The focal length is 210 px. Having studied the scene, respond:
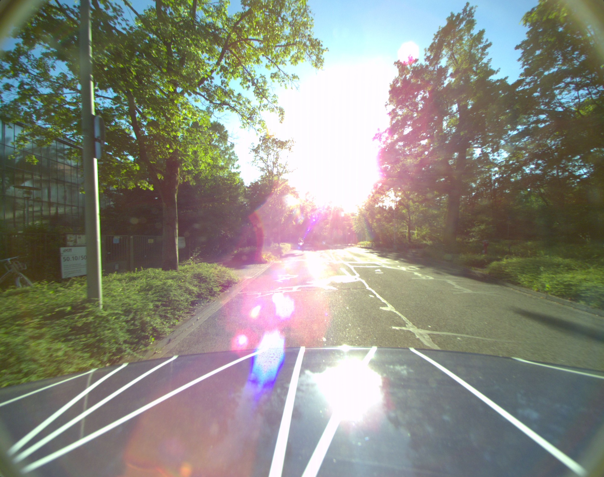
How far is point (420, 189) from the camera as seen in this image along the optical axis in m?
17.9

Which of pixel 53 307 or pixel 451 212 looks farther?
pixel 451 212

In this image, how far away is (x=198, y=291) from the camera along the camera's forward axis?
5.33 meters

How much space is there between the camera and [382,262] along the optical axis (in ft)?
56.1

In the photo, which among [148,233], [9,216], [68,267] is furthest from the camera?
[9,216]

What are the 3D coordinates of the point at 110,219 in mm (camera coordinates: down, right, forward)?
(-1375, -12177, 13428)

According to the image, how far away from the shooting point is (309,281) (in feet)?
31.7

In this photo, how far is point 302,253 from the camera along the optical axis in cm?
2519

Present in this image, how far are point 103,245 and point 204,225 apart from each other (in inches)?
238

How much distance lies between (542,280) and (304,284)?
7582mm

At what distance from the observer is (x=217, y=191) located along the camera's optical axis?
1898 cm

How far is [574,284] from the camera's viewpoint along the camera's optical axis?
5.51 metres

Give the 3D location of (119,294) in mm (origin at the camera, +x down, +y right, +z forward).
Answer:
(1055, -3634, 4199)

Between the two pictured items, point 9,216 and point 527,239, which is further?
point 527,239

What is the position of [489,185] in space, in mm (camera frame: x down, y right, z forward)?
(-7692, 25837, 29445)

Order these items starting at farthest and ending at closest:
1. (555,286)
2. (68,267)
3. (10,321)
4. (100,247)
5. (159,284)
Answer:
(100,247), (68,267), (555,286), (159,284), (10,321)

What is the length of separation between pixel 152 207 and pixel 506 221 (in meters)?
37.7

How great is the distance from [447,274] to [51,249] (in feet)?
52.8

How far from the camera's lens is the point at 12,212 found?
56.8 feet

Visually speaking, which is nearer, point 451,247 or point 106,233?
point 106,233

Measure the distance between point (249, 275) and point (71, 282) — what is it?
6.05 metres

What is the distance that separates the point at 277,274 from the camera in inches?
428

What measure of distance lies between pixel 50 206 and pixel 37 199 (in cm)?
103
